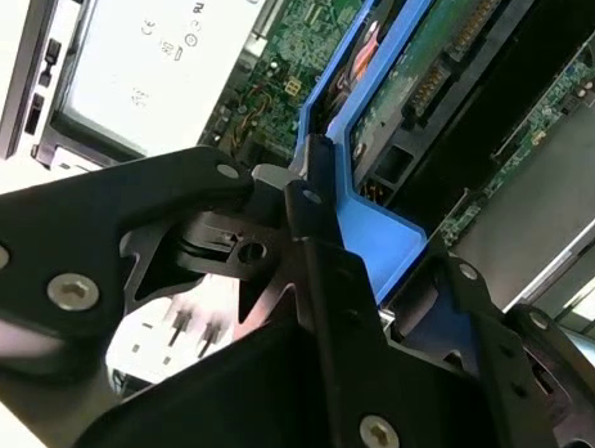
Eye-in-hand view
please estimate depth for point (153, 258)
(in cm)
10.3 cm
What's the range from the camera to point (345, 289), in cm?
8.9 cm
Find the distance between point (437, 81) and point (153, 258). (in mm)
77 mm
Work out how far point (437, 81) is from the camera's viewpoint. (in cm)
12.1 cm
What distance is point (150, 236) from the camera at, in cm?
9.4 cm
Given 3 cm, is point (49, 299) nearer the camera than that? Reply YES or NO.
NO
